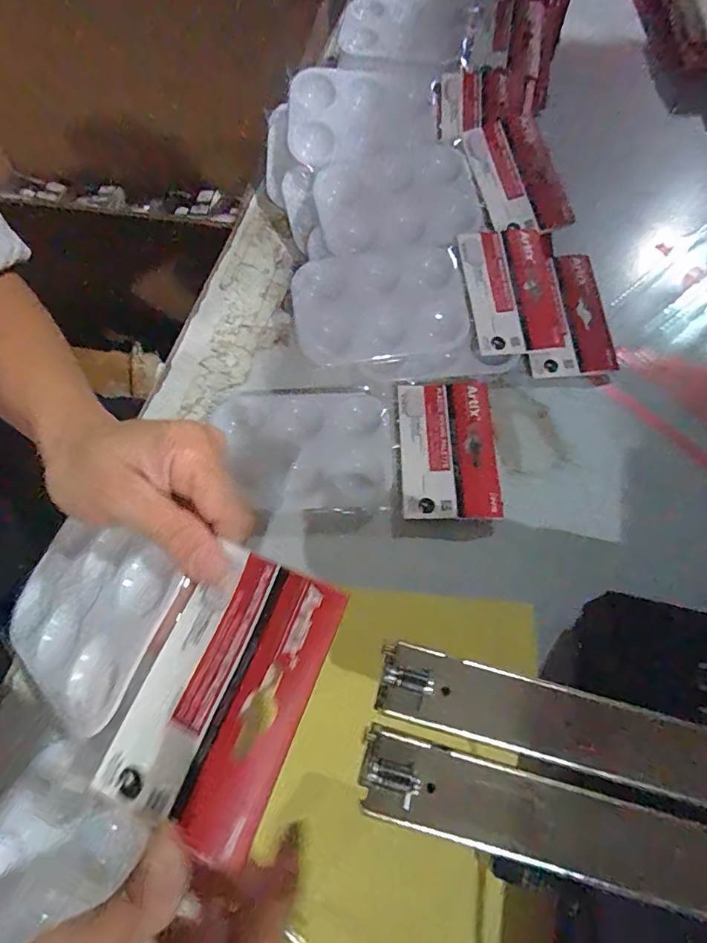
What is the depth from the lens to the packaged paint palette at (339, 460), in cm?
33.7
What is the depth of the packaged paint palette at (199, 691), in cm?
21.4
